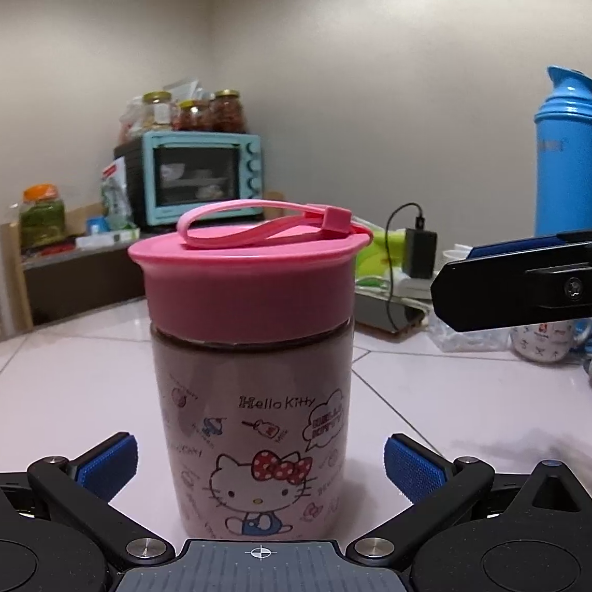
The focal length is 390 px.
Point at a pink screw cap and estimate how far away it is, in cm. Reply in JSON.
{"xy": [249, 285], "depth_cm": 11.2}
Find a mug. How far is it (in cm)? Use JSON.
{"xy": [544, 336], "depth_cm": 30.8}
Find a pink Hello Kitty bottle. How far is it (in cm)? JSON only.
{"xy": [254, 430], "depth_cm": 13.0}
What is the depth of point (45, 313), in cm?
104.3
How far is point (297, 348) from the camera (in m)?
0.124
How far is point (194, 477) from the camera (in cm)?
14.6
